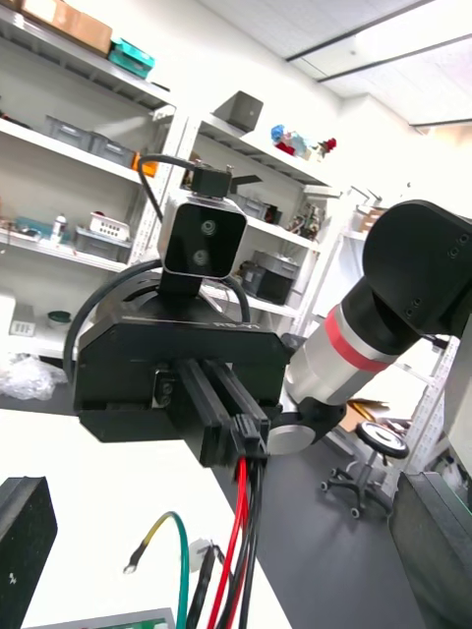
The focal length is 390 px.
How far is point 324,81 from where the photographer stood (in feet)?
10.931

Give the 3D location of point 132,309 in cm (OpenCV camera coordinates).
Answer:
(-6.1, -0.2, 23.3)

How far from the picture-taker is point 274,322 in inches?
138.45

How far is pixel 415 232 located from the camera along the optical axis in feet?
1.146

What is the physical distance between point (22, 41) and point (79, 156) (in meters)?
0.728

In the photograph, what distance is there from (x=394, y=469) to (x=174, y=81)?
3.367 m

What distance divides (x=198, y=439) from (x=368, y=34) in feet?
10.964

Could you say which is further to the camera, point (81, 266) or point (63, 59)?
point (81, 266)

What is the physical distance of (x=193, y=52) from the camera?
2.826m

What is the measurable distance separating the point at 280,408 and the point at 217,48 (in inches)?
132.70

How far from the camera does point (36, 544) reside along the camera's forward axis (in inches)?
3.62

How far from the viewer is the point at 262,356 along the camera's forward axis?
22.9 centimetres

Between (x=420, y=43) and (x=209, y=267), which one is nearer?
(x=209, y=267)

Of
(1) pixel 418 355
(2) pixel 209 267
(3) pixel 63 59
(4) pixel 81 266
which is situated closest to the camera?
(2) pixel 209 267

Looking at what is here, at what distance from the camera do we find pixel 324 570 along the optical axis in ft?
6.445

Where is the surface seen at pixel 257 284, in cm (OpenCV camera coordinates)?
(20.3, -23.7, 321.5)

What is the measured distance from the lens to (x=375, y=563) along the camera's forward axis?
2154mm

